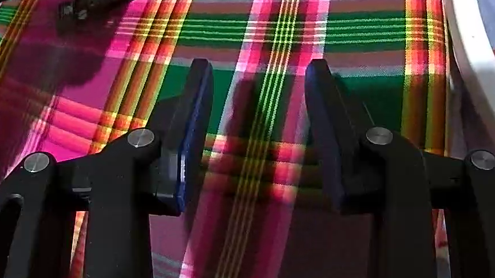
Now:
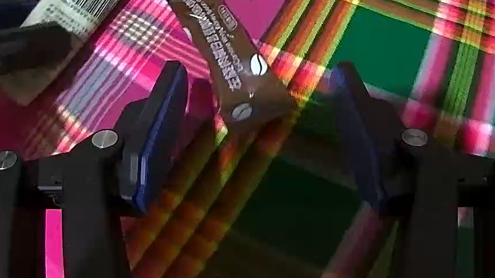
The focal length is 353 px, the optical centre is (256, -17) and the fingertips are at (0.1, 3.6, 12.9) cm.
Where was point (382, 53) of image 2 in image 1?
out of view
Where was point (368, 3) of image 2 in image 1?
out of view
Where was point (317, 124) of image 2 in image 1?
[192, 33]
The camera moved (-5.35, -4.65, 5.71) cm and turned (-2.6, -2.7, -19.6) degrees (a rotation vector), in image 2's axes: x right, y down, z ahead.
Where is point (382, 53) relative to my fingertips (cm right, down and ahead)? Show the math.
In image 1: out of view, so can't triangulate
Depth by eye ≈ 13.9 cm
Right of the camera ≈ 5.3 cm
Down from the camera ≈ 2.9 cm
From the fingertips = (right, down, depth) − fingertips = (5.3, 2.9, 13.9) − (0.1, 3.6, 12.9) = (5.2, -0.7, 1.0) cm
Between the fingers? no
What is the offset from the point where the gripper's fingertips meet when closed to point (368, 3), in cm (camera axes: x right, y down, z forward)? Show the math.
In image 1: out of view, so can't triangulate
Depth by eye ≈ 15.6 cm
Right of the camera ≈ 5.1 cm
Down from the camera ≈ 0.9 cm
From the fingertips = (right, down, depth) − fingertips = (5.1, 0.9, 15.6) − (0.1, 3.6, 12.9) = (5.0, -2.7, 2.7) cm
Between the fingers? no
